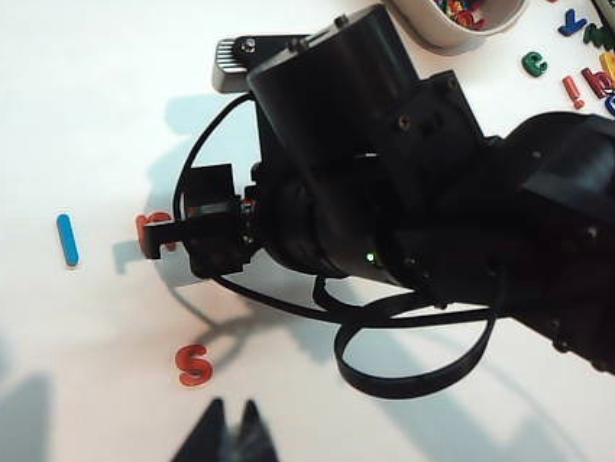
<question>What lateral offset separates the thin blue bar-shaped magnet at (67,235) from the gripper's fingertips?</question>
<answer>13.1 cm left</answer>
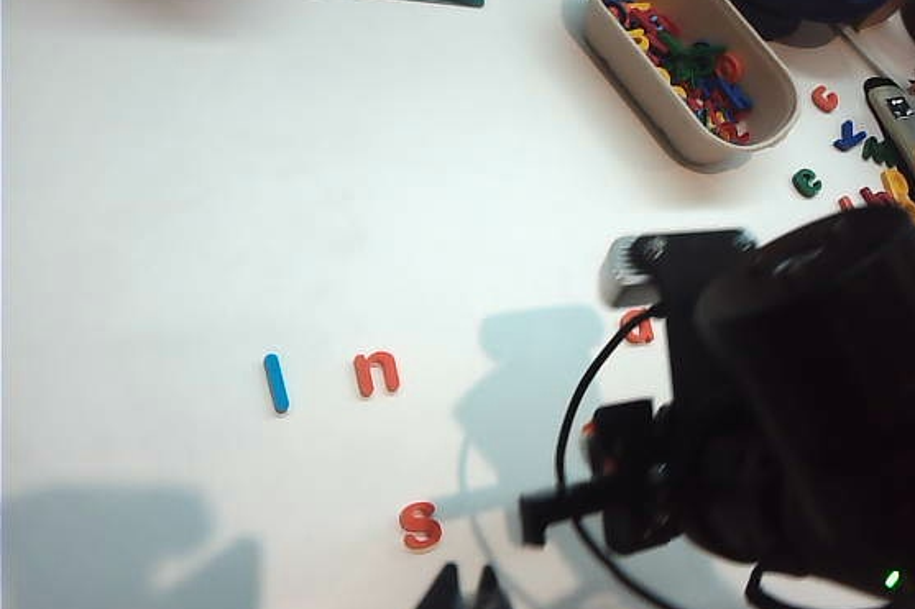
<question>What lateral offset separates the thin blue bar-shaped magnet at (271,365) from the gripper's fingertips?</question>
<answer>13.6 cm left</answer>
